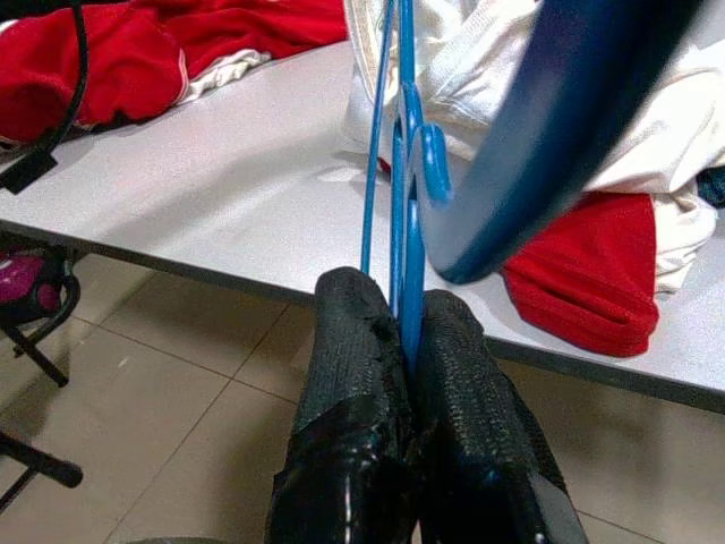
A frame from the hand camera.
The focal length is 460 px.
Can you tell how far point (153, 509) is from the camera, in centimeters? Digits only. 94.1
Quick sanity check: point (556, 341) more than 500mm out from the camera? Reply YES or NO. NO
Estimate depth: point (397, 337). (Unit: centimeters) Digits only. 7.2
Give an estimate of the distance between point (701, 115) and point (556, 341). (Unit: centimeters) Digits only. 14.1
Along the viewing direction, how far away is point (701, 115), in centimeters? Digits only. 23.6
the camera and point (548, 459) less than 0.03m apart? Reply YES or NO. NO
